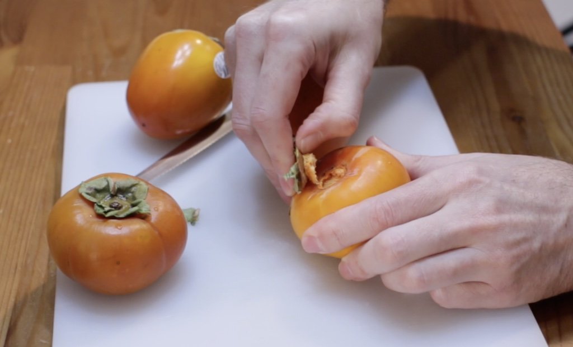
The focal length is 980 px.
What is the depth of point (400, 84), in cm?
67.2
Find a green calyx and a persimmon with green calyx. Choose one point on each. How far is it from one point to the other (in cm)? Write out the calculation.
Green calyx: at (116, 196), depth ≈ 51.7 cm
Persimmon with green calyx: at (117, 233), depth ≈ 49.5 cm
Gap across the image ≈ 1.9 cm
Depth gap = 51.7 - 49.5 = 2.2 cm
Distance = √(gap across the image² + depth gap²) = √(1.9² + 2.2²) = 2.9 cm
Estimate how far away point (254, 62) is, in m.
0.548
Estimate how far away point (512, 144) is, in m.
0.631
